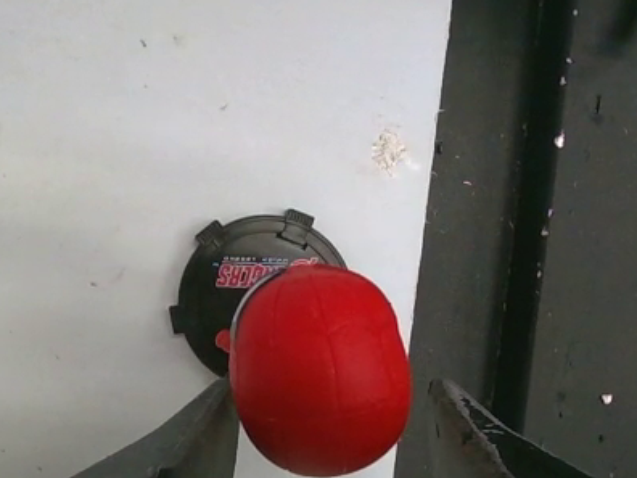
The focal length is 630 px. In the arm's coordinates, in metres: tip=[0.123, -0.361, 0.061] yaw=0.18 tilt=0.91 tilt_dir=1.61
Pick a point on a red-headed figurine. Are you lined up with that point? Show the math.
Red-headed figurine: at (320, 367)
Going straight down, the gripper lands at: (330, 395)
Gap right in the image ~ -0.009 m
Gap up in the image ~ 0.009 m
Image right, in the arm's axes = (cos(yaw), sin(yaw)) = (cos(0.18), sin(0.18)) = (0.984, 0.179)
Image up, in the arm's axes = (-sin(yaw), cos(yaw)) = (-0.179, 0.984)
Move = gap right * image right + gap up * image up = -0.009 * (0.984, 0.179) + 0.009 * (-0.179, 0.984) = (-0.010, 0.007) m
New position = tip + move = (0.123, -0.361) + (-0.010, 0.007) = (0.113, -0.354) m
Distance to move = sqrt((-0.010)**2 + 0.007**2) = 0.012 m
Lined up (within 0.02 m)? 0.012 < 0.02, so yes
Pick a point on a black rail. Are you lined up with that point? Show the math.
Black rail: at (623, 251)
Going straight down, the gripper lands at: (330, 395)
Gap right in the image ~ 0.112 m
Gap up in the image ~ 0.042 m
Image right, in the arm's axes = (cos(yaw), sin(yaw)) = (cos(0.18), sin(0.18)) = (0.984, 0.179)
Image up, in the arm's axes = (-sin(yaw), cos(yaw)) = (-0.179, 0.984)
Move = gap right * image right + gap up * image up = 0.112 * (0.984, 0.179) + 0.042 * (-0.179, 0.984) = (0.103, 0.061) m
New position = tip + move = (0.123, -0.361) + (0.103, 0.061) = (0.226, -0.300) m
Distance to move = sqrt(0.103**2 + 0.061**2) = 0.120 m
Lined up (within 0.02 m)? 0.120 >= 0.02, so no
